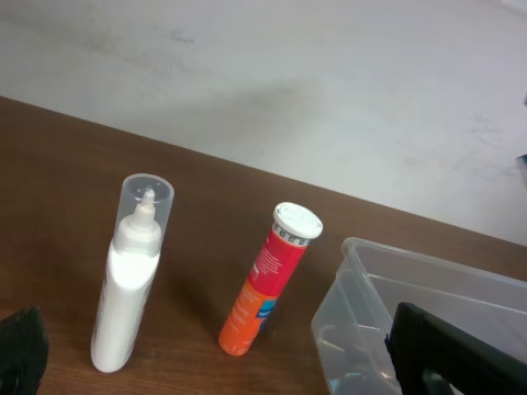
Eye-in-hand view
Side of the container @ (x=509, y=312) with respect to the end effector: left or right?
right
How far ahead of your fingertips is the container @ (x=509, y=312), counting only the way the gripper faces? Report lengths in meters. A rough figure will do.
0.20 meters
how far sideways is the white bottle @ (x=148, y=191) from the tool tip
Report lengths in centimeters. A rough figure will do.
left by 4 centimeters
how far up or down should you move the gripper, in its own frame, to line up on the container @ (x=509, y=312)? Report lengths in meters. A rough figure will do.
down by 0.19 meters
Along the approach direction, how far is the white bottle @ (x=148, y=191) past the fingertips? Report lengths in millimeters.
111 millimeters
